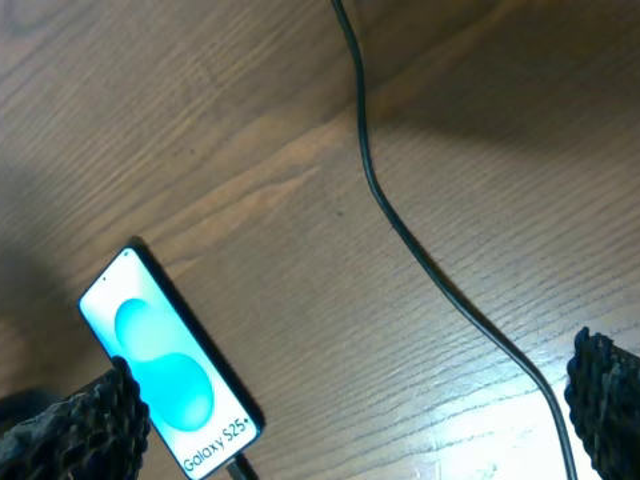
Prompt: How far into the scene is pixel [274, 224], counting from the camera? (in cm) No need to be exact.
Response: approx. 27 cm

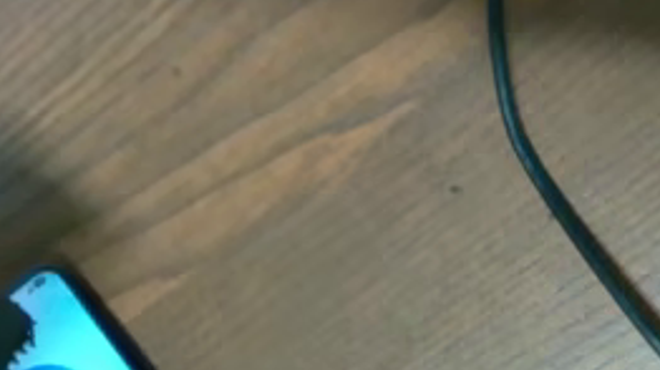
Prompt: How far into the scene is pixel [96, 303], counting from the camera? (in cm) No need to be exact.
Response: approx. 32 cm

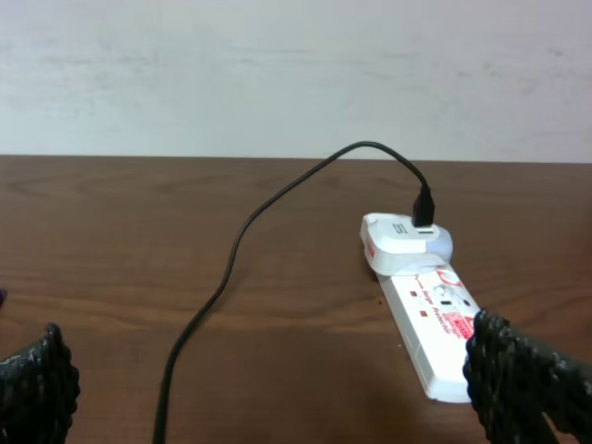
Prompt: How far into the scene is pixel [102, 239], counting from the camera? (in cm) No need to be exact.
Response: approx. 41 cm

